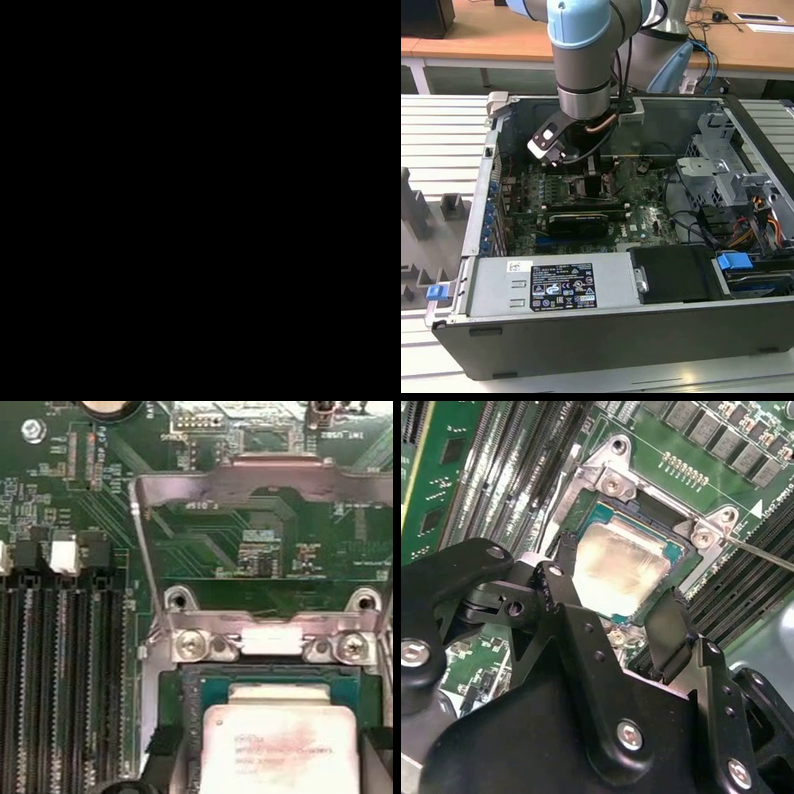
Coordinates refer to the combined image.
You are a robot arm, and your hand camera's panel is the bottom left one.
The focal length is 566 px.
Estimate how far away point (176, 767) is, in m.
0.129
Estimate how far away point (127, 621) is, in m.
0.167
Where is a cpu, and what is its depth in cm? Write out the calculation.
Pixel: (274, 780)
Endpoints: (200, 773), (359, 773)
Size in the image = 359 − 200 = 159 px
Real size ≈ 4.3 cm
Distance from the camera = focal length × real size ÷ size in the image = 566 × 4.3 ÷ 159 = 15.3 cm
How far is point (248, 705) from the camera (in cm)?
15.6
